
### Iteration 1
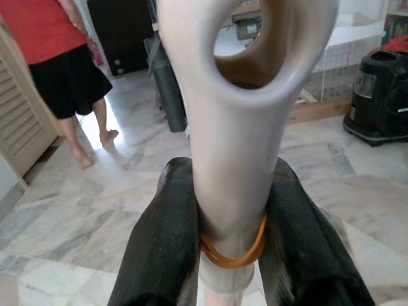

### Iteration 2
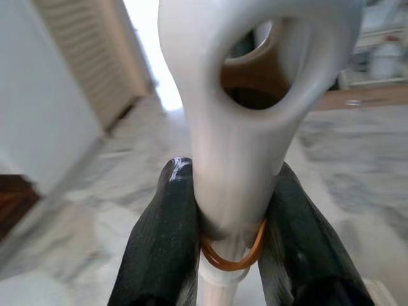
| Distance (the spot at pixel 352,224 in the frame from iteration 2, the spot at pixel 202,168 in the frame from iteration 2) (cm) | 101.3 |

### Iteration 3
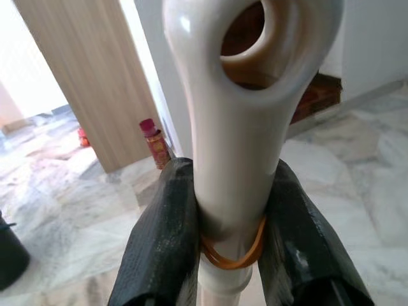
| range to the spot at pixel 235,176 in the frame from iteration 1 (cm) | 5.9 |

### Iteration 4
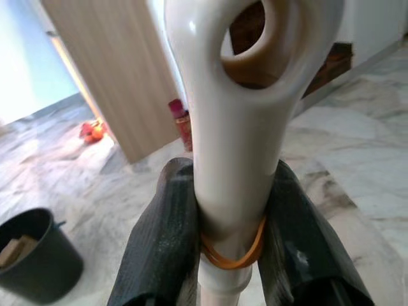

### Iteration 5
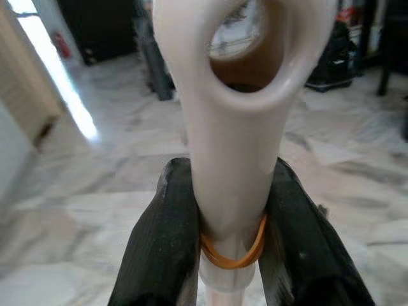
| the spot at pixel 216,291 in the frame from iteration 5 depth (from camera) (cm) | 10.5 |
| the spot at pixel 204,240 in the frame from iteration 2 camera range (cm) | 7.5 |
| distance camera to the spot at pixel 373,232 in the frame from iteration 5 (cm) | 89.2 |
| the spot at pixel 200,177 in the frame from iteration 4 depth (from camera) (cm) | 6.4 |
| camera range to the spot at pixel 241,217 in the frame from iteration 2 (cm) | 6.7 |
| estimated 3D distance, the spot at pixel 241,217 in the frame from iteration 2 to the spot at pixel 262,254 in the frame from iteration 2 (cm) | 1.7 |
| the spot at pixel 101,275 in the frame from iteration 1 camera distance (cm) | 96.9 |
